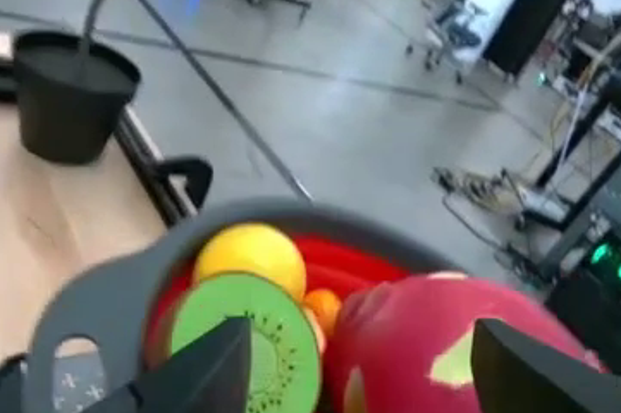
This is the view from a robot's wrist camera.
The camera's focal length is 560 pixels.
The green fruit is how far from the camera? 15.9 cm
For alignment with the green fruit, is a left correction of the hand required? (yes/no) yes
